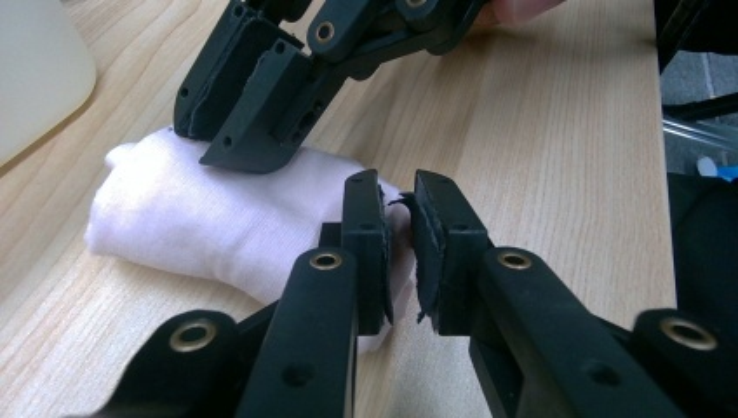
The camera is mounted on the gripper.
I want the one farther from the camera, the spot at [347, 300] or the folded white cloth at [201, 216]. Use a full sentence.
Ranking the spot at [347, 300] and the folded white cloth at [201, 216] by depth, the farther comes out as the folded white cloth at [201, 216].
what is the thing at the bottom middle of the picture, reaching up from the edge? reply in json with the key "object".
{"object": "black gripper jaws"}
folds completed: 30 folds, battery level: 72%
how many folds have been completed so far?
30 folds
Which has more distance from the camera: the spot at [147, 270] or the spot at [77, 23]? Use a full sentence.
When the spot at [77, 23] and the spot at [147, 270] are compared by camera distance, the farther is the spot at [77, 23].
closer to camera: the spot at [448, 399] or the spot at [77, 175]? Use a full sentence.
For the spot at [448, 399] versus the spot at [77, 175], closer to the camera is the spot at [448, 399].
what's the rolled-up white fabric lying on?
a light wood-grain table
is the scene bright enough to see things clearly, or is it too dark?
it's bright enough to see things clearly.
